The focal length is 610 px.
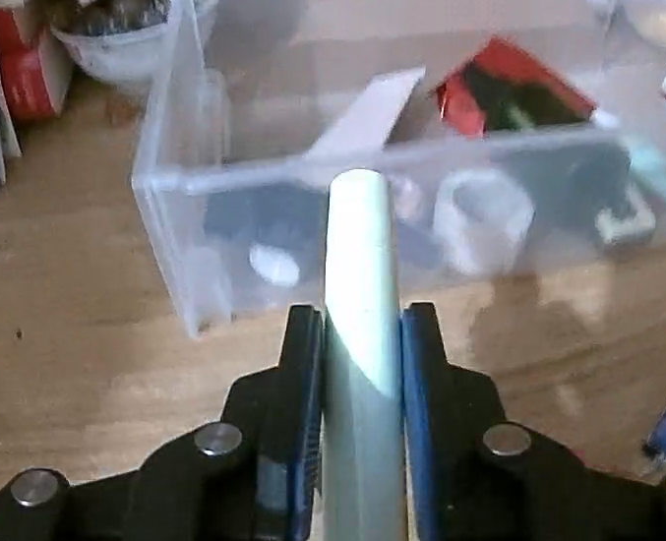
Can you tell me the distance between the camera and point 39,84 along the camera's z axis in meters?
0.295

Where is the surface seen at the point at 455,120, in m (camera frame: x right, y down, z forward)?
(0.063, -0.076, 0.299)

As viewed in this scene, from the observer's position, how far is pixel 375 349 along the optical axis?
0.117m

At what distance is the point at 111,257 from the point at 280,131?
11.2 cm

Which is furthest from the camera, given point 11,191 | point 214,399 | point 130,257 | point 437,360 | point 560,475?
point 11,191

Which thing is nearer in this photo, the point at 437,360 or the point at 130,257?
the point at 437,360

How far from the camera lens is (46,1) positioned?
29.2 cm

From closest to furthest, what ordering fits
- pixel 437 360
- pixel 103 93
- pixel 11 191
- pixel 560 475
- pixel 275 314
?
pixel 560 475 → pixel 437 360 → pixel 275 314 → pixel 11 191 → pixel 103 93

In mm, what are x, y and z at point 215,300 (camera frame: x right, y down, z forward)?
(-43, 12, 222)

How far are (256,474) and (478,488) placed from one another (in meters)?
0.030

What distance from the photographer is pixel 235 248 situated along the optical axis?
0.659 feet

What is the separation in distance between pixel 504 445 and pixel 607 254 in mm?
189

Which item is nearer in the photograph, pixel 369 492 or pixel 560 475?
pixel 560 475

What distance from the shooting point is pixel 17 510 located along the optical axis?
69 mm

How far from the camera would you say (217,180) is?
0.575ft

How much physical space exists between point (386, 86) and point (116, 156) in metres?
0.149

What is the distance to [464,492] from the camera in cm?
7.7

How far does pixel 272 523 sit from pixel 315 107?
0.279 metres

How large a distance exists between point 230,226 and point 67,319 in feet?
0.319

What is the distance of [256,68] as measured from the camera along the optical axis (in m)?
0.317

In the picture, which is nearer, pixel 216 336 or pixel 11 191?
pixel 216 336

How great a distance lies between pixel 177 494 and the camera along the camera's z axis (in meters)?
0.074

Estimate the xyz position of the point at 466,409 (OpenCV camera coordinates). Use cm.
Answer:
(2.0, 2.2, 9.0)
